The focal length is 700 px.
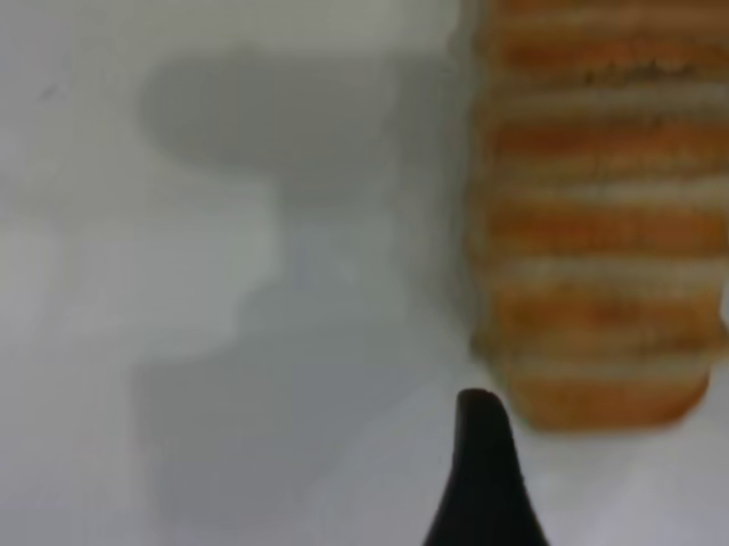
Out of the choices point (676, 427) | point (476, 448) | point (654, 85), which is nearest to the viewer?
point (476, 448)

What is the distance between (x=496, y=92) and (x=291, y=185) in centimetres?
5.9

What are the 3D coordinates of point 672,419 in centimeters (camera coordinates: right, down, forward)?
(7.0, 3.2, 16.5)

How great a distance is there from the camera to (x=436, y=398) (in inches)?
7.83

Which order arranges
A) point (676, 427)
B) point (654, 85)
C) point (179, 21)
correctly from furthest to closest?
1. point (676, 427)
2. point (179, 21)
3. point (654, 85)

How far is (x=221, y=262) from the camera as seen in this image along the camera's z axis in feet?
0.617

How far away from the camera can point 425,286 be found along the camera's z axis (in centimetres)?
19.5

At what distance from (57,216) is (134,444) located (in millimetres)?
64

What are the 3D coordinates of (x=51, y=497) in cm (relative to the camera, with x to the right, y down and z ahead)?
(-8.6, 5.8, 19.0)

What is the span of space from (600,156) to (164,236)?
11.1cm

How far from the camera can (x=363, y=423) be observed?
197 millimetres

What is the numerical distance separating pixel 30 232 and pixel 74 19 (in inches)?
2.17

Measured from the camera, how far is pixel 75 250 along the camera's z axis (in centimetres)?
18.3

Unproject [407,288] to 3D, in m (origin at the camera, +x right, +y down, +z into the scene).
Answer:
(0.010, 0.002, 0.194)

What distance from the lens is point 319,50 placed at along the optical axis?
0.606 ft

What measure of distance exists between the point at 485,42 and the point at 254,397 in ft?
0.364

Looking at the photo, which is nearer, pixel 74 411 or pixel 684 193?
pixel 684 193

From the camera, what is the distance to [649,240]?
0.157 meters

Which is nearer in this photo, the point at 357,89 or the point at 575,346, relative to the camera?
the point at 575,346

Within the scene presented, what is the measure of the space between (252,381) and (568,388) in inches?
3.30

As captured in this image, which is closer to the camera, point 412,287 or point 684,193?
point 684,193

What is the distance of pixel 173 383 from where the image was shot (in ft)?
0.624

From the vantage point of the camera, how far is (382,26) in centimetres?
18.6
